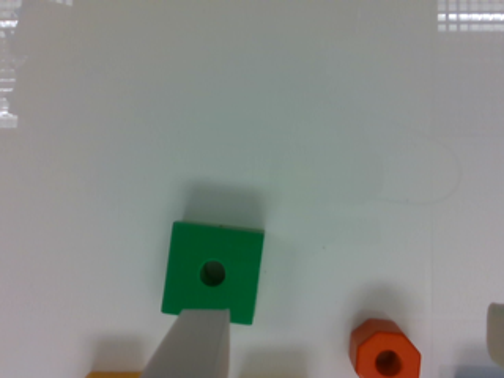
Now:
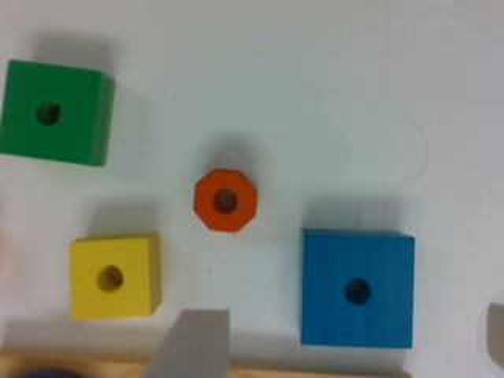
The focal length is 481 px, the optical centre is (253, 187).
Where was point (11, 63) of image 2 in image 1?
[175, 225]
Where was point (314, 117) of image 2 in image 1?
[465, 266]
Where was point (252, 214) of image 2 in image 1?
[416, 376]
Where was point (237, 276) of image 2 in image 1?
out of view
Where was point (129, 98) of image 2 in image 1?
[279, 247]
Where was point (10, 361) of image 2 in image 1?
out of view
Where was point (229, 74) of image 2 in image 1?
[377, 224]
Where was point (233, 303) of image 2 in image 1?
out of view
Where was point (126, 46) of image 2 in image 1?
[276, 197]
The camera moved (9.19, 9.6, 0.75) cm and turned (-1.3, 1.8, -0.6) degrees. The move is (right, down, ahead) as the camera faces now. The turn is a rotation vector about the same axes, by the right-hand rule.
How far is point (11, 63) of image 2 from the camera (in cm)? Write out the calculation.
Same point in image 1: (175, 225)
Lens distortion: small
With the camera's turn undone = (175, 225) rotated by (1.3, -1.8, 0.6) degrees = (159, 213)
Parallax in y = 213 - 63 = 150 px
Pixels from centre = 213 - 187 = 26 px
Depth = (focal length * move down - pixels from centre * move ahead) / parallax = (481 * 9.6 - 26 * 0.75) / 150 = (4617.6 - 19.5) / 150 = 4598.1 / 150 = 30.7 cm
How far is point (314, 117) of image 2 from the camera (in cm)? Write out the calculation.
Same point in image 1: (465, 266)
Lens distortion: small
With the camera's turn undone = (465, 266) rotated by (1.3, -1.8, 0.6) degrees = (446, 256)
Parallax in y = 256 - 117 = 139 px
Pixels from centre = 256 - 187 = 69 px
Depth = (focal length * move down - pixels from centre * move ahead) / parallax = (481 * 9.6 - 69 * 0.75) / 139 = (4617.6 - 51.75) / 139 = 4565.85 / 139 = 32.8 cm
